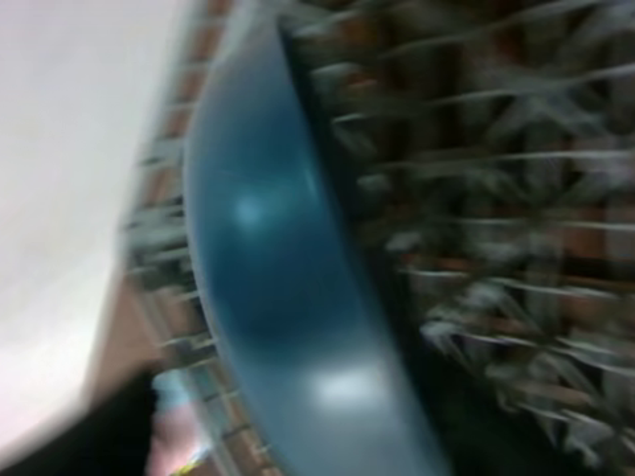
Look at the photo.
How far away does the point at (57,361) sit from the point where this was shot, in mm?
859 millimeters, roughly.

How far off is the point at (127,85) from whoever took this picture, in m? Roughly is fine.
Roughly 0.49 meters from the viewpoint.

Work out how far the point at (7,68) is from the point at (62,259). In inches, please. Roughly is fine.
Approximately 13 inches.

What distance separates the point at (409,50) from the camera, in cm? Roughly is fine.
28 centimeters, roughly.

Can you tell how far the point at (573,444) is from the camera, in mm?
Its depth is about 262 millimeters.

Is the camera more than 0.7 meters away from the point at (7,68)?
Nope.

